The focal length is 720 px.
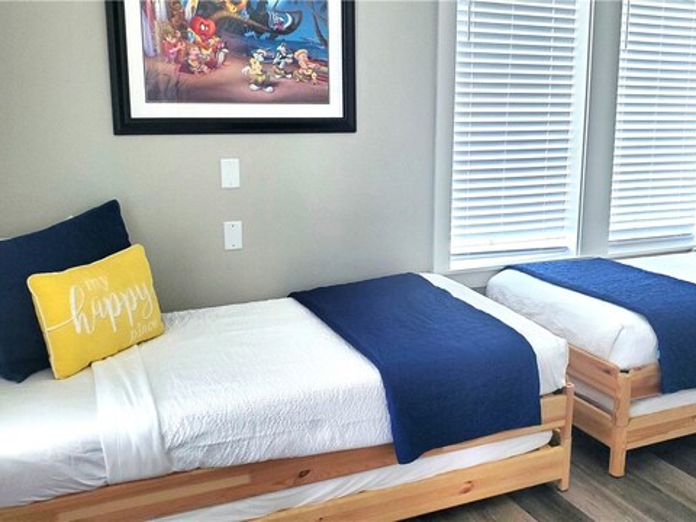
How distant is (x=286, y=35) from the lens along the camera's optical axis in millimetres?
2796

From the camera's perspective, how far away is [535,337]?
7.84 feet

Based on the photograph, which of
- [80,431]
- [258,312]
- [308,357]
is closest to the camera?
[80,431]

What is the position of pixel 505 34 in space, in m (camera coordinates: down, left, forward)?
(-1.01, -0.70, 3.18)

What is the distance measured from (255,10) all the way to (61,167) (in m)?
0.91

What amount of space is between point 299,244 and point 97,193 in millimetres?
800

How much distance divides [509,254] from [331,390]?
1.62 metres

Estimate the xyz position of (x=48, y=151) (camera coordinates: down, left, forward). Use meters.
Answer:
(-0.38, 1.05, 2.60)

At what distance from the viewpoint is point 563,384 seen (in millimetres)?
2391

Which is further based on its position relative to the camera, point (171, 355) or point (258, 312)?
point (258, 312)

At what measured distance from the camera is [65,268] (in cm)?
234

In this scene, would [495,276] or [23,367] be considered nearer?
[23,367]

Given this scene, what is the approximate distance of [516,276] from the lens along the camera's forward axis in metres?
3.21

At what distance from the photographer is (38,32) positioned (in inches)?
98.7

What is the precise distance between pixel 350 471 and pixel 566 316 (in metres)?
1.16

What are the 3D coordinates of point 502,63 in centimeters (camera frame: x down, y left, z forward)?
(-89, -69, 320)

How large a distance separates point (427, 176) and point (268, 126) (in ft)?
2.44

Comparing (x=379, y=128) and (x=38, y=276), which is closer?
(x=38, y=276)

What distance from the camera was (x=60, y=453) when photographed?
1830 mm

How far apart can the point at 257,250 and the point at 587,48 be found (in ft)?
5.86

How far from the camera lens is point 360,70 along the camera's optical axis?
2.95 meters

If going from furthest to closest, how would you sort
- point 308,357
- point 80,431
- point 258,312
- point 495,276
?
point 495,276, point 258,312, point 308,357, point 80,431

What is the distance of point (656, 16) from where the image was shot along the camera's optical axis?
3.46 m
